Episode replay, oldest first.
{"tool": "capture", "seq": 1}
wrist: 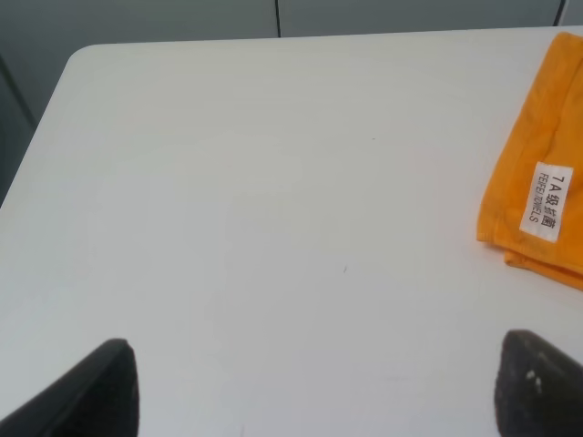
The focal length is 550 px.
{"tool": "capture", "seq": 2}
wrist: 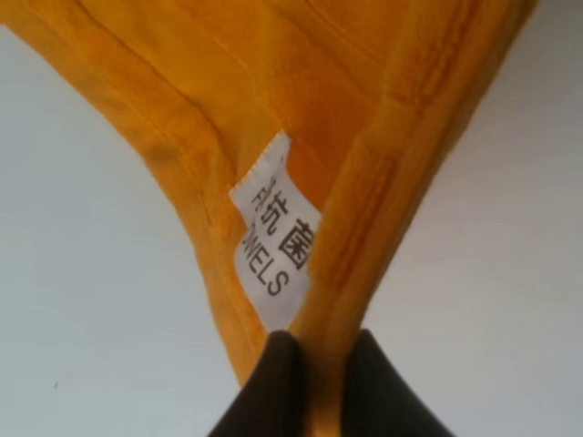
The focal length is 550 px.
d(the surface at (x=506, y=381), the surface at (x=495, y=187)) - 8.4 cm
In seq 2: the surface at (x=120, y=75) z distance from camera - 26.0 cm
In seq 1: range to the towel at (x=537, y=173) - 48.5 cm
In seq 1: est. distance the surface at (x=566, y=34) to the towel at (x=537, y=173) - 19.8 cm
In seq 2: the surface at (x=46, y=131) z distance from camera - 30.8 cm
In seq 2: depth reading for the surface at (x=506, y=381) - 24.0 cm
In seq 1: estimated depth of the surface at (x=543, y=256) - 44.1 cm
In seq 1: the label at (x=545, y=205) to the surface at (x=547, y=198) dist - 0.8 cm
